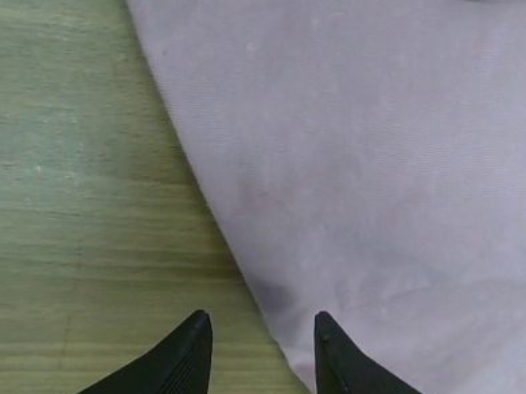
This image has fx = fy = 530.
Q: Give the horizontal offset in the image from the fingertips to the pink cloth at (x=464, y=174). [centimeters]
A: Something like 6.3 centimeters right.
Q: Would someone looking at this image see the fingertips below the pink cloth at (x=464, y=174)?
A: Yes.
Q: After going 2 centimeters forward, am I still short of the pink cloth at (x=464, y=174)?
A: yes
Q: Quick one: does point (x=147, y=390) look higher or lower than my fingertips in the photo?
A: In the photo, point (x=147, y=390) appears lower than the fingertips.
